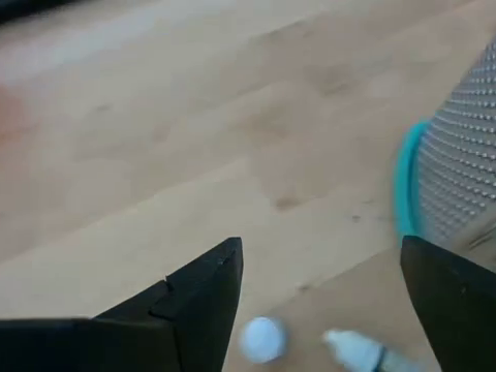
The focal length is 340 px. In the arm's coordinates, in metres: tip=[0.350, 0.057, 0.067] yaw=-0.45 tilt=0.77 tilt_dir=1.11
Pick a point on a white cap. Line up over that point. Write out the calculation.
White cap: pixel (264, 334)
Where the gripper would land: (308, 283)
Error right in the image ≈ -0.021 m
Error up in the image ≈ -0.026 m
Image right, in the arm's axes = (cos(yaw), sin(yaw)) = (cos(-0.45), sin(-0.45)) = (0.900, -0.435)
Image up, in the arm's axes = (-sin(yaw), cos(yaw)) = (0.435, 0.900)
Move = error right · image right + error up · image up = -0.021 · (0.900, -0.435) + (-0.026) · (0.435, 0.900) = (-0.030, -0.014) m
Target = tip + move = (0.350, 0.057) + (-0.030, -0.014) = (0.320, 0.043) m
Distance to move = √((-0.030)² + (-0.014)²) = 0.033 m
Lined up before the move (within 0.02 m)? 0.033 ≥ 0.02, so no
